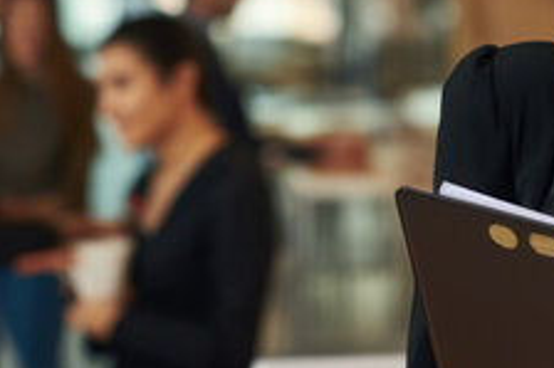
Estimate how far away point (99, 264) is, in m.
3.83
